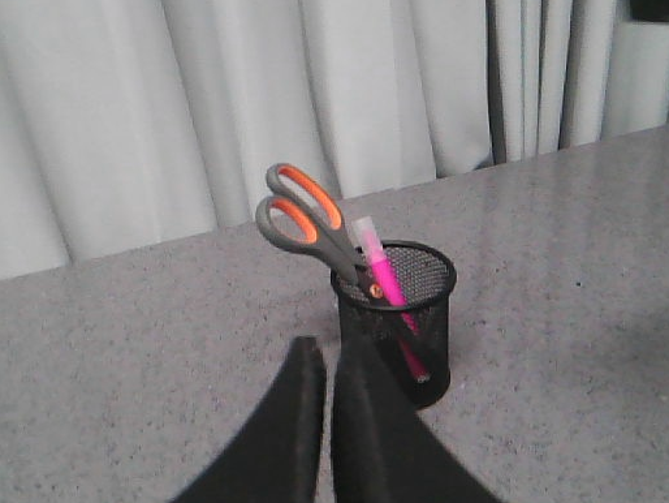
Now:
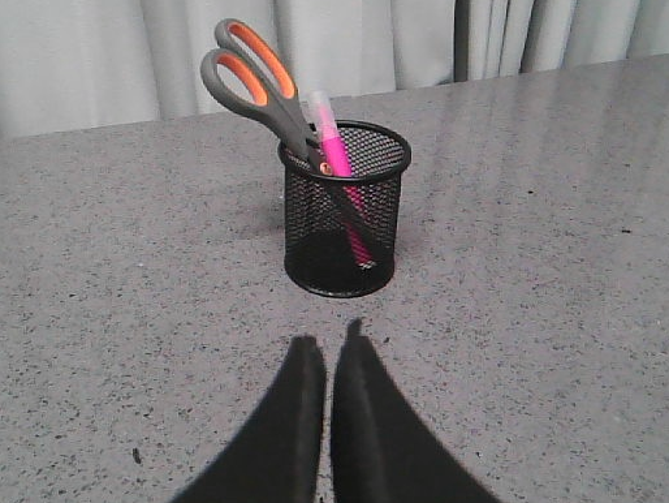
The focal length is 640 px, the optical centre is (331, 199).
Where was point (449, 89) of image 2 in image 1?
[489, 173]
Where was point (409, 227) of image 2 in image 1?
[461, 330]
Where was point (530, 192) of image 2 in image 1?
[578, 283]
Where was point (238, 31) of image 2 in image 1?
[287, 173]
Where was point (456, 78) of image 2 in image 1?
[495, 158]
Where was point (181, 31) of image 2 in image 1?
[232, 148]
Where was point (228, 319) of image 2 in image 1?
hidden
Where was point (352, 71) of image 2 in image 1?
[393, 165]
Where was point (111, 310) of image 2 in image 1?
[186, 437]
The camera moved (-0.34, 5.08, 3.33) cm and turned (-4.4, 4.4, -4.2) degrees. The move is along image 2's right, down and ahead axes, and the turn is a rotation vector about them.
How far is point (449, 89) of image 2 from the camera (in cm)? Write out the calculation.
Same point in image 1: (489, 173)
Lens distortion: small
With the camera's turn undone = (489, 173) rotated by (4.4, -4.4, 4.2) degrees = (442, 134)
Shift in y = 134 - 89 = 45 px
Pixels from centre = 134 - 199 = -65 px
Depth = (focal length * move down - pixels from centre * move ahead) / shift = (640 * 5.08 - (-65) * 3.33) / 45 = (3251.2 - (-216.45)) / 45 = 3467.65 / 45 = 77.1 cm
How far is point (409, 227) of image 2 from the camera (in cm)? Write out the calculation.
Same point in image 1: (461, 330)
Lens distortion: small
With the camera's turn undone = (461, 330) rotated by (4.4, -4.4, 4.2) degrees = (401, 285)
Shift in y = 285 - 227 = 58 px
Pixels from centre = 285 - 199 = 86 px
Depth = (focal length * move down - pixels from centre * move ahead) / shift = (640 * 5.08 - 86 * 3.33) / 58 = (3251.2 - 286.38) / 58 = 2964.82 / 58 = 51.1 cm
